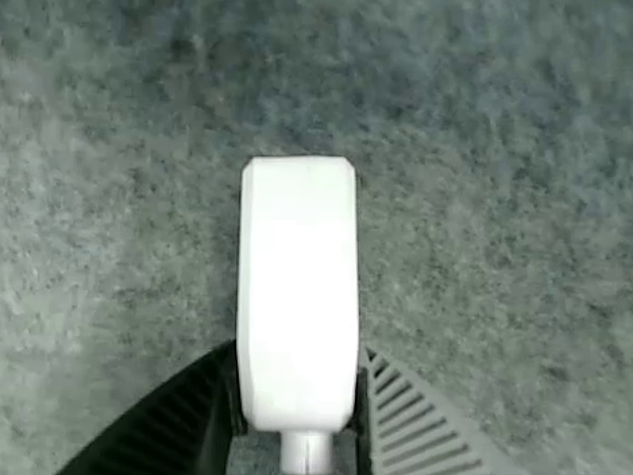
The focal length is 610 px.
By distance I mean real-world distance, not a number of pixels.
(1) Length of the straight line joining the spot at [583, 450] and the spot at [493, 154]? No need to be exact.
Solution: 66mm
(2) Range to the spot at [599, 286]? No need to be exact.
Solution: 123mm
(3) What's the distance between the spot at [618, 103] and the spot at [599, 286]? No need to be exact.
Solution: 35mm
(4) Give the depth of the spot at [433, 150] relative to the camera. No need to be exact.
Solution: 126mm
(5) How much distance separates the camera from the spot at [76, 131]? No need to be exact.
Solution: 143mm
(6) How far off is the spot at [583, 450] from whoever took this picture? No need to be exact.
Solution: 130mm
(7) Is the spot at [443, 220] less than 290mm from the camera?
Solution: Yep
